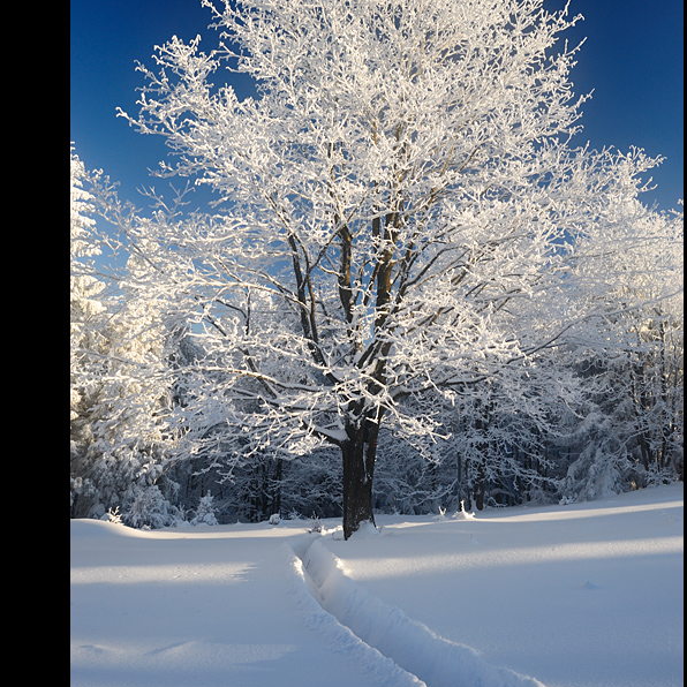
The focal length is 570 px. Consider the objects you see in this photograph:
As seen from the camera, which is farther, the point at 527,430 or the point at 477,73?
the point at 527,430

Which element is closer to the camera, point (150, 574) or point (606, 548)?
point (606, 548)

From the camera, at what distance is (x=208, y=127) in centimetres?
833

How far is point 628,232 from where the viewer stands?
902 cm

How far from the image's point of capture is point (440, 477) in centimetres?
2447

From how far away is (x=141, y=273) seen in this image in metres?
8.58

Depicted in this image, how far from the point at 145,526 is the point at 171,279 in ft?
47.6

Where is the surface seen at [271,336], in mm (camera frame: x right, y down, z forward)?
(-1044, -112, 8421)

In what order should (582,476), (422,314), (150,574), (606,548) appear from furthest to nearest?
(582,476) > (422,314) > (150,574) > (606,548)

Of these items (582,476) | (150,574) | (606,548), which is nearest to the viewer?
(606,548)

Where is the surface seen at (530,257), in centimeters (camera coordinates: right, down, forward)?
(281, -128, 839)

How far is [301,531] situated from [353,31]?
926 cm

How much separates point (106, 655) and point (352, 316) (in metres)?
6.00

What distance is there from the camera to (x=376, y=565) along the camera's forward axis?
255 inches

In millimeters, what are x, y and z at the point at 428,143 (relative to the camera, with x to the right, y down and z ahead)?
(1295, -3059, 8594)

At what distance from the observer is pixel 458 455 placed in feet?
72.9

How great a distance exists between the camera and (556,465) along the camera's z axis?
24.3 metres

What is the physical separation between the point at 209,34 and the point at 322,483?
21.0 m

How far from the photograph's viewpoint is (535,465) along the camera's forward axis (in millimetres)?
24060

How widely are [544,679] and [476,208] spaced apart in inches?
270

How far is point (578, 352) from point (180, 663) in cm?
816

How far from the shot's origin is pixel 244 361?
30.7ft

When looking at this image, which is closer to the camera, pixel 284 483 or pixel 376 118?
pixel 376 118
